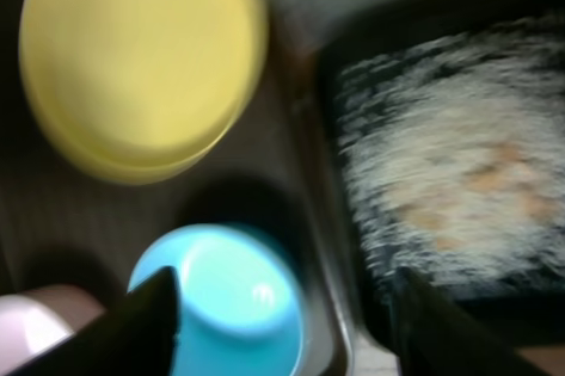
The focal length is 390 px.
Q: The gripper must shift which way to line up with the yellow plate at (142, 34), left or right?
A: Left, that's it.
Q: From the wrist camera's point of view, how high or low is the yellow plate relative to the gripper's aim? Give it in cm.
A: Moving 3.8 cm up aligns it.
